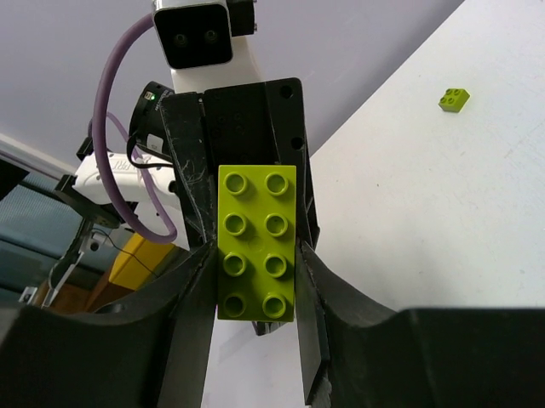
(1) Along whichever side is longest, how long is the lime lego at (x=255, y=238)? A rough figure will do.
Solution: 6cm
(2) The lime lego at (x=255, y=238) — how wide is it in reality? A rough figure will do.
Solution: 3cm
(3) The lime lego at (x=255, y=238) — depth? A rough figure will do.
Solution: 14cm
